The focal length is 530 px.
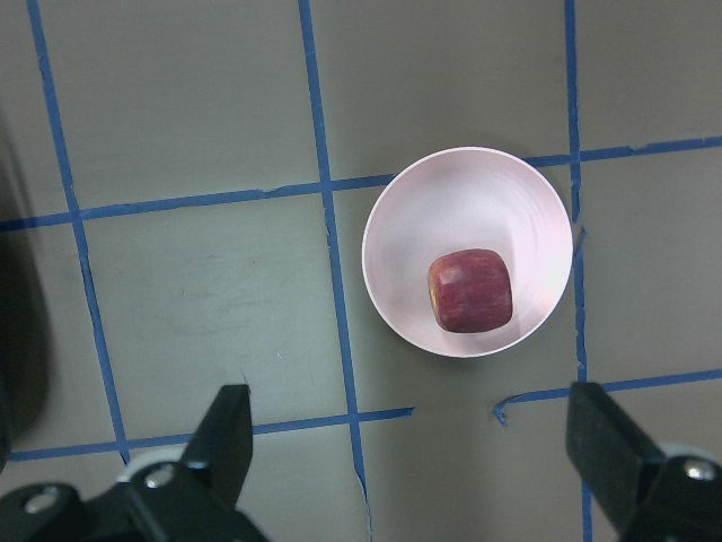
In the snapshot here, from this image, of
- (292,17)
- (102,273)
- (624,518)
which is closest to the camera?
(624,518)

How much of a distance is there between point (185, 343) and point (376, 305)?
7.66 inches

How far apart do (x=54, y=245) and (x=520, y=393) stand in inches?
18.90

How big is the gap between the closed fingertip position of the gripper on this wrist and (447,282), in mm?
296

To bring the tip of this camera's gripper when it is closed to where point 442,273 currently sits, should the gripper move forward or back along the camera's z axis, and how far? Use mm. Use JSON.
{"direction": "forward", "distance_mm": 296}

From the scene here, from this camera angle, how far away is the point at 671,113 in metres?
0.498

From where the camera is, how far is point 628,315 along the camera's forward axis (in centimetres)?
53.3

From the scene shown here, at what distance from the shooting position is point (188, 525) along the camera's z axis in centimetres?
7.8

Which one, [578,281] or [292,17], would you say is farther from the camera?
[578,281]

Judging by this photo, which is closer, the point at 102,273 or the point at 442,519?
the point at 102,273

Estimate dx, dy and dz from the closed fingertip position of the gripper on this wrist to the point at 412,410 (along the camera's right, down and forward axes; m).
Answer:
(0.032, 0.107, 0.383)

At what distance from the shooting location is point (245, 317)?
51.8 centimetres

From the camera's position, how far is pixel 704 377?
0.549 m

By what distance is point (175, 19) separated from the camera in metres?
0.468

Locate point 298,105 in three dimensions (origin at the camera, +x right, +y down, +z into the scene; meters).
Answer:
(-0.066, -0.150, 0.485)

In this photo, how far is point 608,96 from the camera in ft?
1.619

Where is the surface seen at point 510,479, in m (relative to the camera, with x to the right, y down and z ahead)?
(0.149, 0.223, 0.560)

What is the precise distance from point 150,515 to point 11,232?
1.686 ft

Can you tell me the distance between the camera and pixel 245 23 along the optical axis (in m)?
0.471

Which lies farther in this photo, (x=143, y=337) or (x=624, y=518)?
(x=143, y=337)

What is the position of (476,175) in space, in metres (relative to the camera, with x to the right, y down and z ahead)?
(0.099, -0.087, 0.492)

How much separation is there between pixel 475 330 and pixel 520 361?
4.16 inches

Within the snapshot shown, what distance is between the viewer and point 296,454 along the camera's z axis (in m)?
0.547

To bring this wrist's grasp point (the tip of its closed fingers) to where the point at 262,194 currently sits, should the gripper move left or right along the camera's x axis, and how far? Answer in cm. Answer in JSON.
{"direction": "left", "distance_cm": 11.3}

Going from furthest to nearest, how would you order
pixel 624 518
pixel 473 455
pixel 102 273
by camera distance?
pixel 473 455 → pixel 102 273 → pixel 624 518

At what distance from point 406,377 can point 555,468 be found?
191mm

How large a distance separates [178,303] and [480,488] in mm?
366
